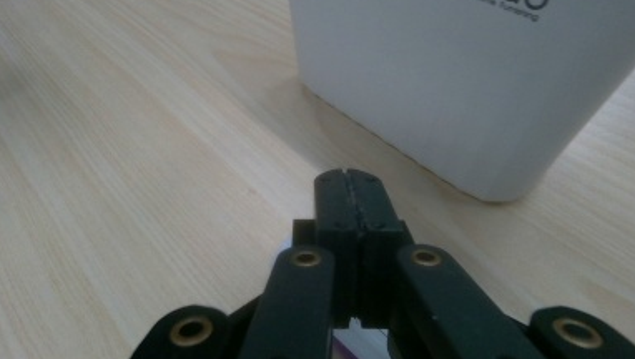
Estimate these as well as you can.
Operator: Quick one: point x=65, y=323 or point x=311, y=17, which is farther out from the camera?
Robot: point x=311, y=17
Operator: Which is nearer to the camera, would you say: point x=78, y=153 or point x=140, y=309?
Robot: point x=140, y=309
Operator: Point x=562, y=270 — depth, in cm?
Robot: 15.5
Operator: Could you estimate how far point x=418, y=125 is from the camera, in cm?
Robot: 16.6
Operator: Q: distance between point x=562, y=270 and point x=65, y=323, in cm?
Robot: 21.0
Operator: How far away from the viewer does point x=469, y=167 sit, in cm?
Robot: 15.9
